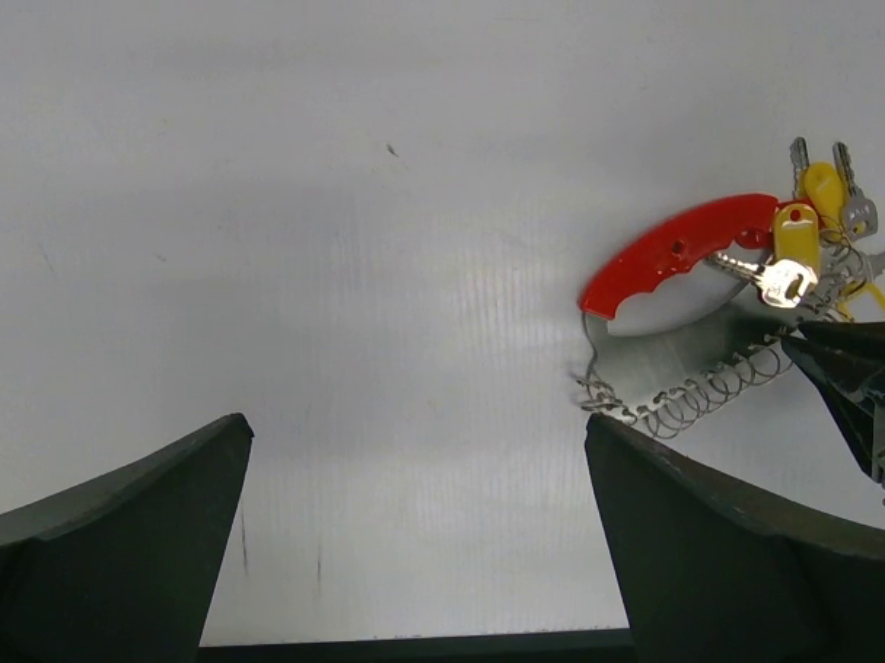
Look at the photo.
Q: Relative to the gripper, which way, right or left in the camera view, is the yellow tag at (795, 229)'s sideways misalignment? Format: JSON
A: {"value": "right"}
Q: Which of the image's two halves, left or right, should you print if you want the yellow tag at (795, 229) out of the print? Format: JSON
A: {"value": "left"}
